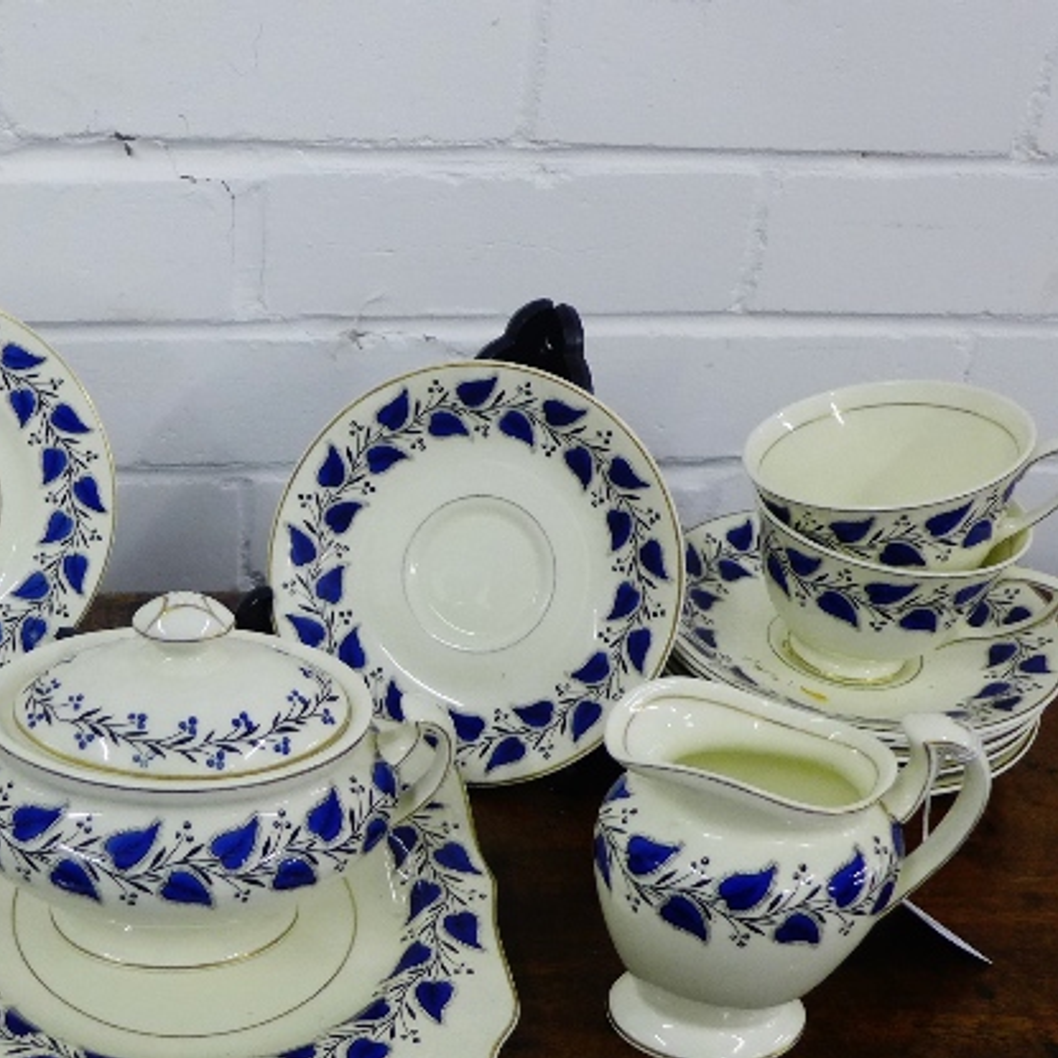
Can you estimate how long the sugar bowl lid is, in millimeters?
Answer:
109 millimetres
